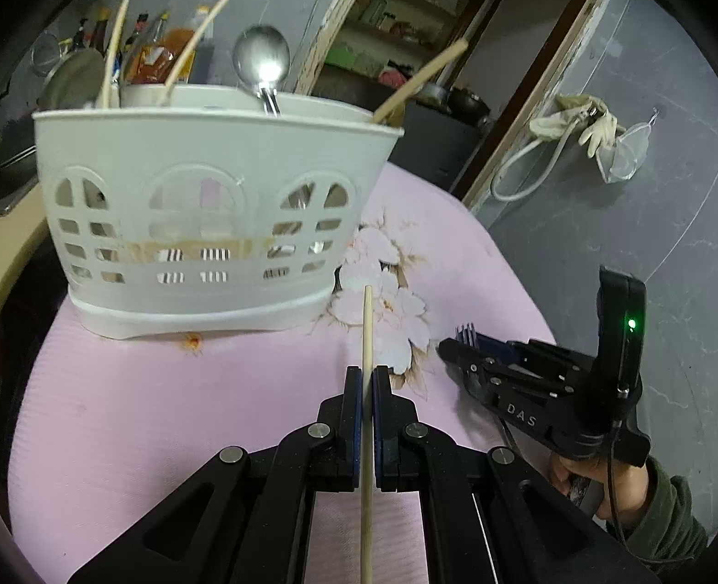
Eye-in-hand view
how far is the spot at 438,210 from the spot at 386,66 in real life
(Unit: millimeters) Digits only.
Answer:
1753
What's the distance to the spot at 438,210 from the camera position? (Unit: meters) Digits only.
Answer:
0.415
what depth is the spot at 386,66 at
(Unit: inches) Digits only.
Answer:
57.3
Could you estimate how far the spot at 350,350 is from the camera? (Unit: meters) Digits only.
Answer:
0.183
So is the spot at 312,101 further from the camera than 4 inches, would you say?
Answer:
Yes
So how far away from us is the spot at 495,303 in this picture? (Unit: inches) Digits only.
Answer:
11.9
